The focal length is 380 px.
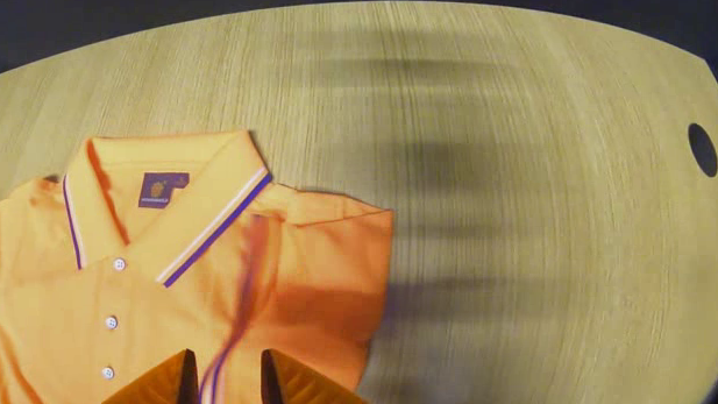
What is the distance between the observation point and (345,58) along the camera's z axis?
0.891ft

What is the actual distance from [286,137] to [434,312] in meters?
0.160

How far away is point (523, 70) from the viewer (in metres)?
0.262

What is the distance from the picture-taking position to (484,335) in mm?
202

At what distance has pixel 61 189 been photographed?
242 millimetres

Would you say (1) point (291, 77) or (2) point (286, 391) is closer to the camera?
(2) point (286, 391)

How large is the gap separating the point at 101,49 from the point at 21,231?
0.793 feet

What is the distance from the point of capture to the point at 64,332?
0.193m

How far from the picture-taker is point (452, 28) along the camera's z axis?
27.8cm

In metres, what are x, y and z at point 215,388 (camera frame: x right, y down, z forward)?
(-0.072, 0.123, 0.180)

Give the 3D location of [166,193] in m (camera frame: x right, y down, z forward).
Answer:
(-0.132, -0.006, 0.235)

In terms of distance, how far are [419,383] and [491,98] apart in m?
0.213

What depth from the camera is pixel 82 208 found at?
0.725 ft

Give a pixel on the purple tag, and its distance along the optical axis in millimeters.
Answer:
[162,188], 237 millimeters

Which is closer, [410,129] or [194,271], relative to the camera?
[194,271]

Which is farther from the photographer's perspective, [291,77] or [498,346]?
[291,77]

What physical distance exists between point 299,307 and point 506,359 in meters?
0.133

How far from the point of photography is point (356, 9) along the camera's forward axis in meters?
0.288
